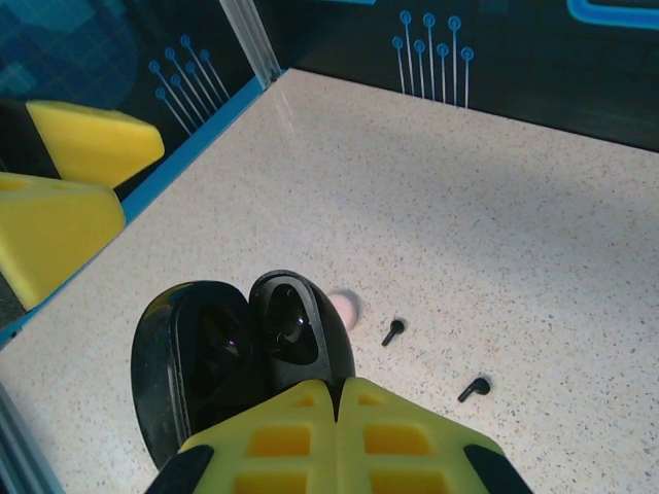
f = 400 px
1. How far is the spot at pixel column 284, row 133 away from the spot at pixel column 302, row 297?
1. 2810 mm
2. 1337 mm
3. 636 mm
3. 636 mm
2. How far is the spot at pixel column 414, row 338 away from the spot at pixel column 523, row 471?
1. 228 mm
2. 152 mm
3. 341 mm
2. 152 mm
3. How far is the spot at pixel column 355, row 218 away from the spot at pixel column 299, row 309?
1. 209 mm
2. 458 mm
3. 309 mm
2. 458 mm
